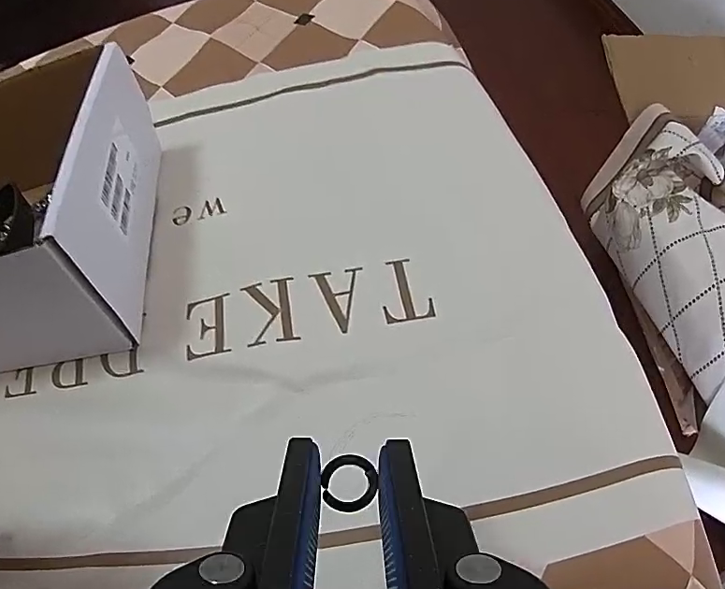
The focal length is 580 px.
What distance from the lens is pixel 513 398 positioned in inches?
7.58

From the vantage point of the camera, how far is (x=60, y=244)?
0.164m

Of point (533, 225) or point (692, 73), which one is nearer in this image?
point (533, 225)

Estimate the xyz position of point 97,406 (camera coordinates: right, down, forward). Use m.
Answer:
(-0.104, 0.043, 0.207)

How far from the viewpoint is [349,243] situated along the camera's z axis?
0.236m

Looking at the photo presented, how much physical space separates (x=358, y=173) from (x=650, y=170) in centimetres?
43.2

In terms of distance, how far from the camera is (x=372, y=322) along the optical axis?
21.5 centimetres

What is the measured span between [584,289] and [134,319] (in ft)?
0.581

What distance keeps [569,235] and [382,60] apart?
148 mm

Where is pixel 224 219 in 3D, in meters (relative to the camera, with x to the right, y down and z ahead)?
(-0.061, -0.034, 0.250)

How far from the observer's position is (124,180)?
0.222 meters

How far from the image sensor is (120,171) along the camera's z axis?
0.219m

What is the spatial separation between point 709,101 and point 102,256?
2.302 ft

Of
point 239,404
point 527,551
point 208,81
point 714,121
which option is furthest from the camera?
point 714,121

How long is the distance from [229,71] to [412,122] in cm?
11.9

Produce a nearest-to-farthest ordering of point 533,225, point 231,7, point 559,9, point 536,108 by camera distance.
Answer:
point 533,225 < point 231,7 < point 536,108 < point 559,9

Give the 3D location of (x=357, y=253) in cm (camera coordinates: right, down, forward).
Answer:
(-0.2, -1.6, 23.2)

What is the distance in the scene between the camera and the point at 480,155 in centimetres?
25.7

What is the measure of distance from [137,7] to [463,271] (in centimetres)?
148.0

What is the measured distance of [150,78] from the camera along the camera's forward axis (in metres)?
0.323

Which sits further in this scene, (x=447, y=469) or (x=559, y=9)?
(x=559, y=9)

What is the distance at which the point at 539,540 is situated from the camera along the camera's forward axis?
0.165 m

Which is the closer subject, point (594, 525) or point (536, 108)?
point (594, 525)
